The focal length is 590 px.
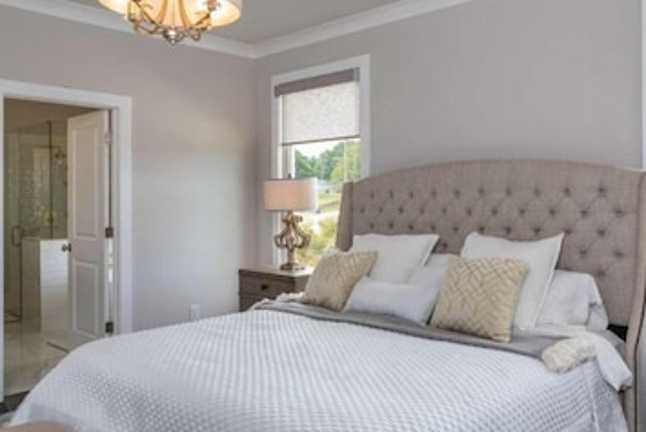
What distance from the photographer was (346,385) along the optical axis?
1.98 metres

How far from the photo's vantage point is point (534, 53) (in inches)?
134

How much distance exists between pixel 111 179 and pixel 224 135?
3.33 ft

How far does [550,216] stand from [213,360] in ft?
6.42

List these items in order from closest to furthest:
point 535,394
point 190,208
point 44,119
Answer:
point 535,394, point 190,208, point 44,119

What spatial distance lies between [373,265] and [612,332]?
135 cm

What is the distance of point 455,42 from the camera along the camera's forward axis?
3.79 meters

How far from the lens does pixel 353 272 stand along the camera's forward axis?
338 centimetres

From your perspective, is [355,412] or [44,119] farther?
[44,119]

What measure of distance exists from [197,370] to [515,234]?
198 centimetres

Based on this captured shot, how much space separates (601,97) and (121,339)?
2727mm

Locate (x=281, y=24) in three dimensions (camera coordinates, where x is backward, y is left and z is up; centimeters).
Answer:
(-460, 32, 150)

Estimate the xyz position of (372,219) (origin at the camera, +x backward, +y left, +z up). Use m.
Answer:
(-4.12, -0.35, -0.02)

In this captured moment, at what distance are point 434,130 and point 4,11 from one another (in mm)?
2928

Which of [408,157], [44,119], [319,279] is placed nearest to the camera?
[319,279]

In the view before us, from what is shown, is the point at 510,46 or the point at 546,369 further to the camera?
the point at 510,46

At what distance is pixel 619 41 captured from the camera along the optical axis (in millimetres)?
3028

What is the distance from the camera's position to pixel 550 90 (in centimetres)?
334

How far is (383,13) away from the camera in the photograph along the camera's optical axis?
417 centimetres

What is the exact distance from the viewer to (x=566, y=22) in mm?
3242

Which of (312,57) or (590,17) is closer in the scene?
(590,17)

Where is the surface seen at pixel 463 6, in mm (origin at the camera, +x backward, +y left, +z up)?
(-3730, -920, 1368)

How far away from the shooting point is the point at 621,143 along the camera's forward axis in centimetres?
305
